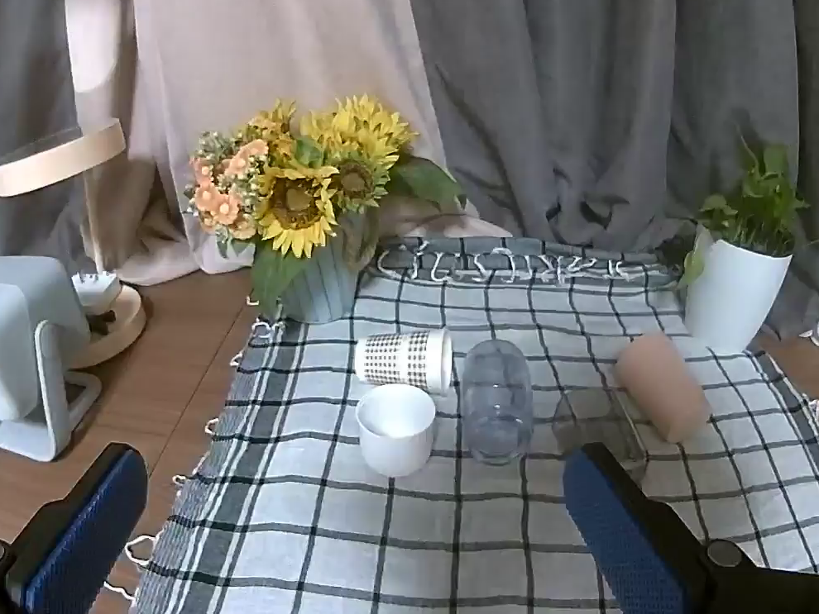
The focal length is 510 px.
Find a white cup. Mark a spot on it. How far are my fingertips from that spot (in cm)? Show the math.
Where the fingertips would meet: at (352, 435), depth ≈ 13.1 cm
White cup: at (395, 418), depth ≈ 44.2 cm
Forward = object depth − fingertip depth = 44.2 − 13.1 = 31.1 cm
Right of the fingertips ≈ 3.7 cm
Down from the fingertips ≈ 6.7 cm
Straight-line distance = √(forward² + right² + down²) = √(31.1² + 3.7² + 6.7²) = 32.0 cm
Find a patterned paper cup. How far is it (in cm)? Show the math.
Position in the image: (418, 359)
Edge pixels: (353, 360), (452, 360)
Size in the image = 452 − 353 = 99 px
Actual size ≈ 10.2 cm
Depth = focal length × actual size ÷ size in the image = 510 × 10.2 ÷ 99 = 52.5 cm
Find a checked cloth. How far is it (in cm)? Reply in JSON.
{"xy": [436, 611], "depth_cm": 32.3}
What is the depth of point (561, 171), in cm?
64.7
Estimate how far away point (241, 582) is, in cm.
35.1
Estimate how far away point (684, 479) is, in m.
0.391
